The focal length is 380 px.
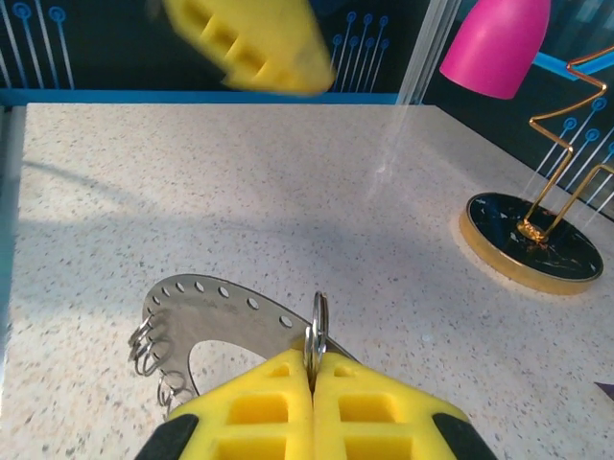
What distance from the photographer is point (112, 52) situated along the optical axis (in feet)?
1.750

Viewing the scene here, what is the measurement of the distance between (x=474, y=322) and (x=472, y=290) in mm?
41

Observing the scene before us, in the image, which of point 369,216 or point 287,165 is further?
point 287,165

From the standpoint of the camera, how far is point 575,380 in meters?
0.301

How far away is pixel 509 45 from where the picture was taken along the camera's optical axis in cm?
35.1

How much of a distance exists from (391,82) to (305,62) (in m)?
0.733

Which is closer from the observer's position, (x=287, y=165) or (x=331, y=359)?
(x=331, y=359)

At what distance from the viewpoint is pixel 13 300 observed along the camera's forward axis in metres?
0.257

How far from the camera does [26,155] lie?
0.383 m

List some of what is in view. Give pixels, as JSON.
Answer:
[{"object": "ring", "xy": [146, 358]}]

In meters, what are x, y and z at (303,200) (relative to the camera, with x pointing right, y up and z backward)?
(-0.005, 0.037, -0.420)

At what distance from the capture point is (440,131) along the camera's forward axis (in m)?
0.676

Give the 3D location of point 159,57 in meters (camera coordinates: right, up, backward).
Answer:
(-0.226, 0.269, -0.566)

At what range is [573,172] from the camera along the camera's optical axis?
58.4cm

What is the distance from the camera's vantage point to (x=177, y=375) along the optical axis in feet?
0.558

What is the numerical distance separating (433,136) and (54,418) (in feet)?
2.064

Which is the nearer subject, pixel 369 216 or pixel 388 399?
pixel 388 399

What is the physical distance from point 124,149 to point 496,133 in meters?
0.619
